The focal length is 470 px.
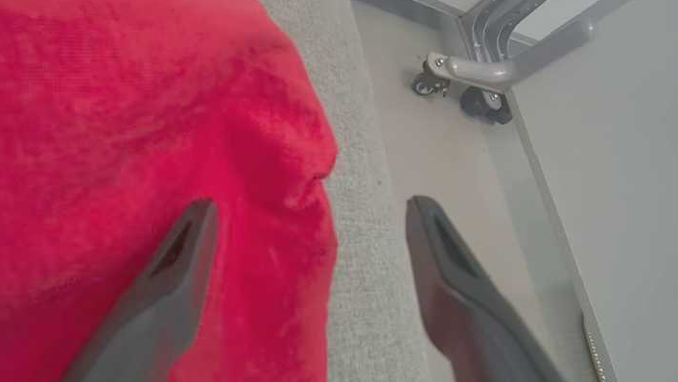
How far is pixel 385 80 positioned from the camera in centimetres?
75.0

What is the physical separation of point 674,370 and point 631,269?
4.97 inches

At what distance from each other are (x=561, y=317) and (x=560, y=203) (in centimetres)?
18.3

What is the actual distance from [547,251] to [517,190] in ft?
0.370

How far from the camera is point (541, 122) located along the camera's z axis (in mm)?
776

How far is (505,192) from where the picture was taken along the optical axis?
83.3 centimetres

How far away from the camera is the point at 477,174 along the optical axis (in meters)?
0.794

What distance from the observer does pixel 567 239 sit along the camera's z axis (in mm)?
723

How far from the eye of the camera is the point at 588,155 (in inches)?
27.99

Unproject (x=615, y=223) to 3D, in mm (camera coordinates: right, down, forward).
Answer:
(374, 43, 671)

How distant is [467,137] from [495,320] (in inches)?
30.36

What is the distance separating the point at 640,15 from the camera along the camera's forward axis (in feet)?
2.199

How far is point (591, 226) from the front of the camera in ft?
2.285

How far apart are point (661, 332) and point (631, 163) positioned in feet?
0.710

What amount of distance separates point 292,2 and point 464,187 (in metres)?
0.621

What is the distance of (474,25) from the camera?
83.2 centimetres

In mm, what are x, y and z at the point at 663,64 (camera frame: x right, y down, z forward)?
(424, -166, 639)

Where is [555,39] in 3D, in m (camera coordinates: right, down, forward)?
(0.338, -0.238, 0.757)
